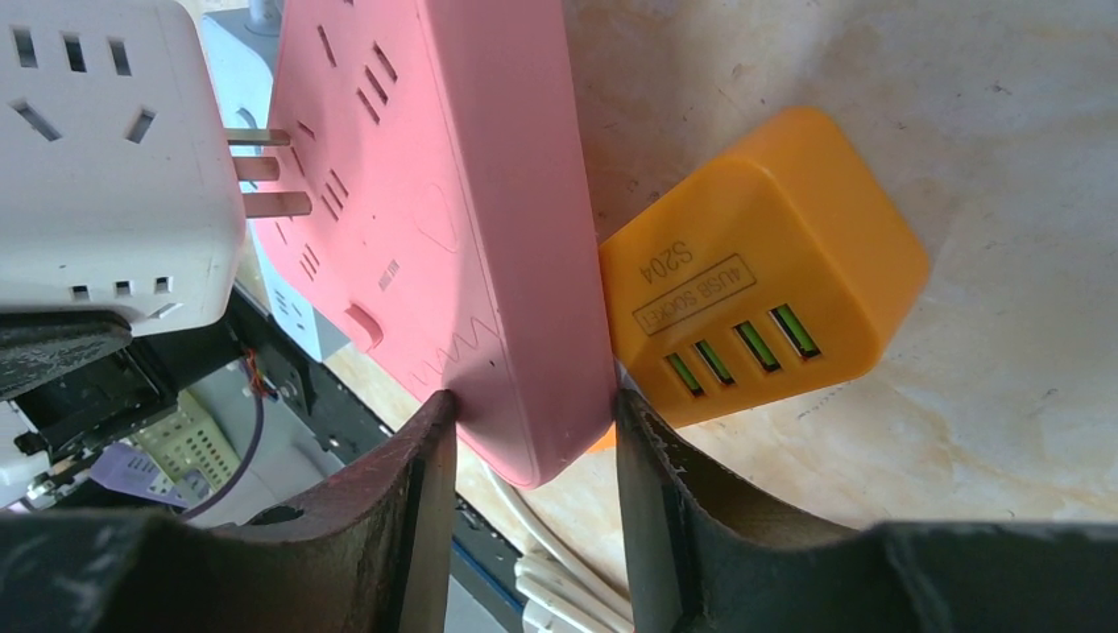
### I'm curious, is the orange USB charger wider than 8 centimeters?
no

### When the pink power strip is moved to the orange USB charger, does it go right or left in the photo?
right

